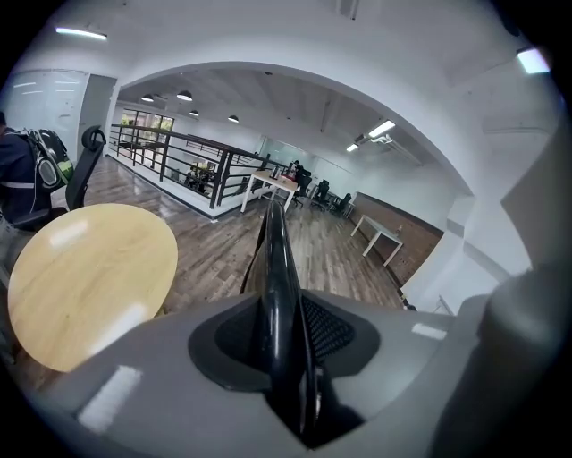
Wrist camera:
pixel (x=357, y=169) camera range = 529.5 centimeters
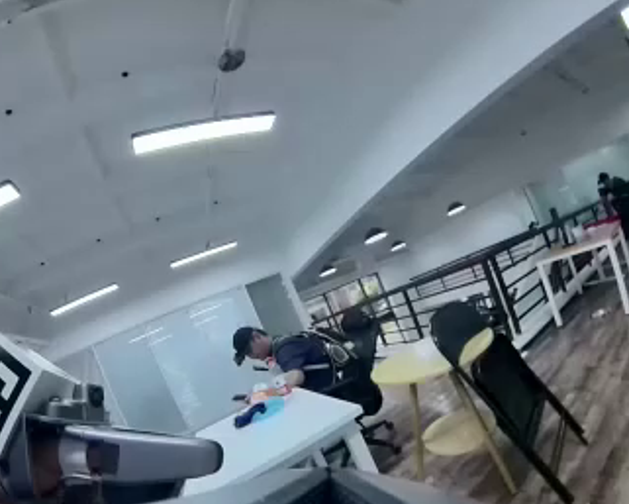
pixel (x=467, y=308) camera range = 122.1 centimeters
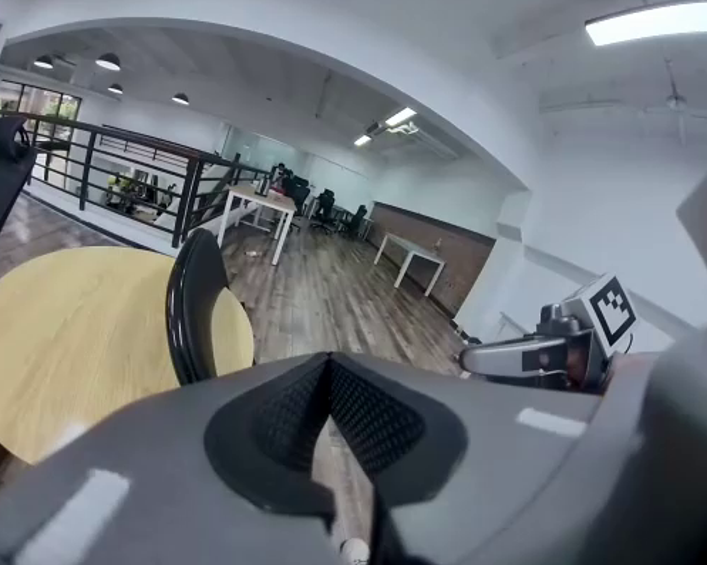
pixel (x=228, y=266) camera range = 197.0 centimeters
